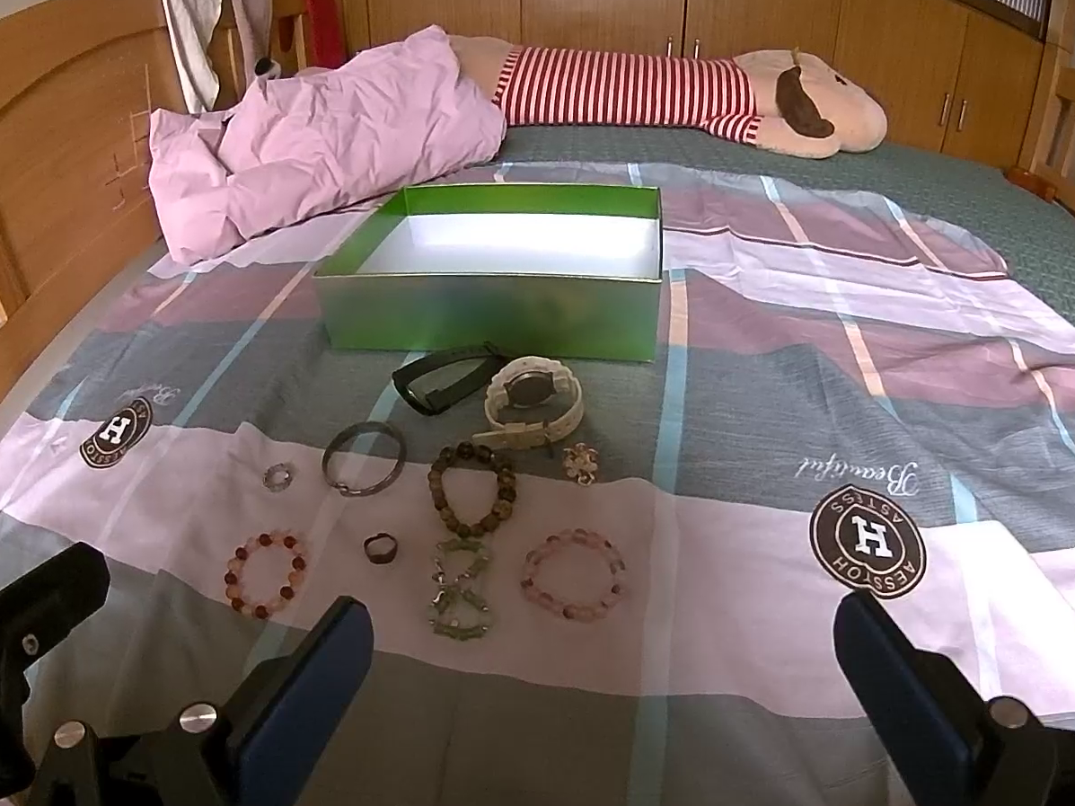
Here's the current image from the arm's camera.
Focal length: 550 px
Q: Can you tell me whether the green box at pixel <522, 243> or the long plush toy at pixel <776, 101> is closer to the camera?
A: The green box
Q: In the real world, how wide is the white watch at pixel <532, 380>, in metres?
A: Around 0.067 metres
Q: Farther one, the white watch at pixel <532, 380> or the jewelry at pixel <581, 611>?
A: The white watch
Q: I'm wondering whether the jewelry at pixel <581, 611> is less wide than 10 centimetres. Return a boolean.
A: True
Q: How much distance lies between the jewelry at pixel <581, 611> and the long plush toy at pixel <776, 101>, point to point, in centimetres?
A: Around 103.4 centimetres
